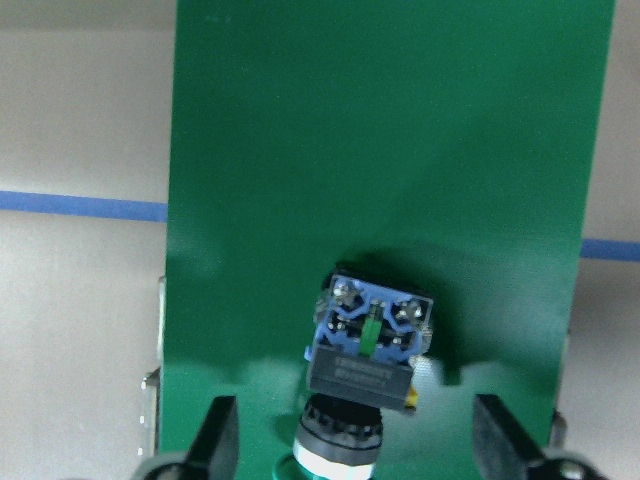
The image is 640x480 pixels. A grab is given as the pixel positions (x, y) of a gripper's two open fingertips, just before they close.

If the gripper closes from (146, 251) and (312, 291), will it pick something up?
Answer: No

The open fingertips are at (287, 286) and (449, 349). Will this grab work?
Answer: Yes

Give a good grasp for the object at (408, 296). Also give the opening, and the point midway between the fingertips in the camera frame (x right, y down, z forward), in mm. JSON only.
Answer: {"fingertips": [[283, 309], [451, 346]], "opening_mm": 63, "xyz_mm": [16, 32, 170]}

